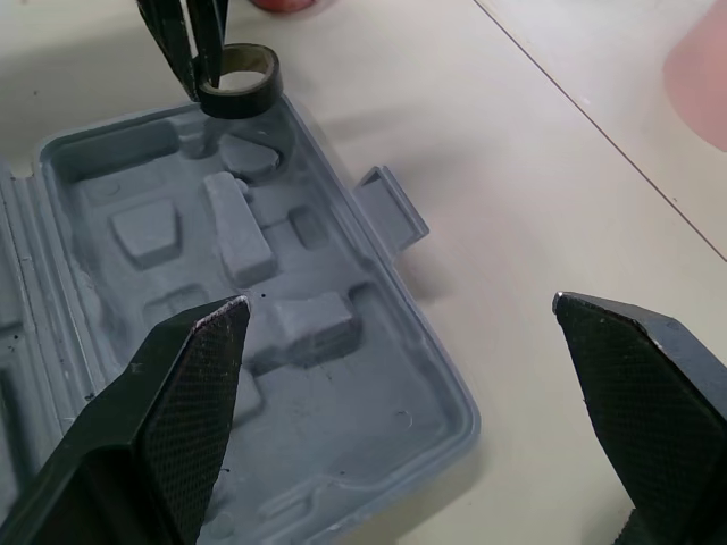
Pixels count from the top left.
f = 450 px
The depth of pixel (474, 142) is 26 cm.
Between pixel (604, 109) and pixel (474, 142), the distance is 10 cm.
Relative to the camera, pixel (620, 154) sits at a depth of 27 cm.
Measured from the camera, the farther of pixel (206, 340) and pixel (604, 109) is pixel (604, 109).
Looking through the camera, pixel (381, 207) is about 20 cm away.
